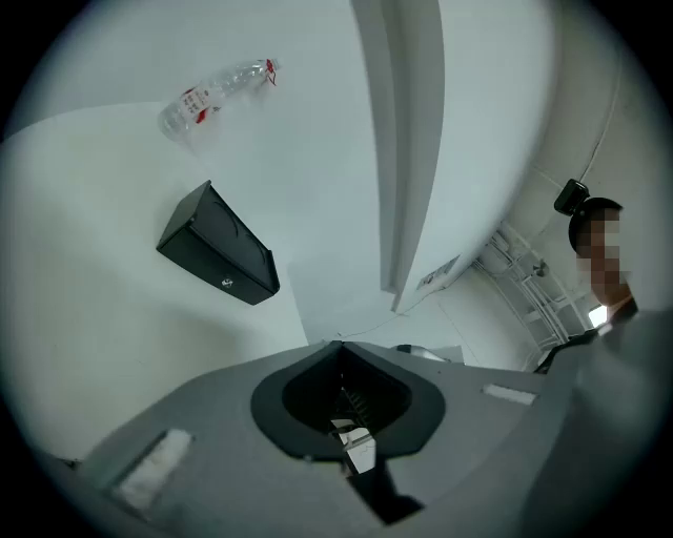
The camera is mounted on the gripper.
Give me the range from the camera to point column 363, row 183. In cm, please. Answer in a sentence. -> The distance from the camera to point column 363, row 183 is 59.6 cm.
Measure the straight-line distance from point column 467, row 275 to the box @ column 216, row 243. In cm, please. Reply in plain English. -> Straight-line distance, point column 467, row 275 to the box @ column 216, row 243: 305.5 cm.
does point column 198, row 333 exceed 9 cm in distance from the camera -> Yes.
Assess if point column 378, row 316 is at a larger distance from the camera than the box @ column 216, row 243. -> Yes.
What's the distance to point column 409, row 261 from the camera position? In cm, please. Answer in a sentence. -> The distance from the camera to point column 409, row 261 comes out to 102.7 cm.
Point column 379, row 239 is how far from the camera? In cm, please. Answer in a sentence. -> Seen from the camera, point column 379, row 239 lies at a depth of 92.5 cm.
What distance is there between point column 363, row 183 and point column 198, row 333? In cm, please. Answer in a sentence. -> From point column 363, row 183 to point column 198, row 333 it is 67.8 cm.
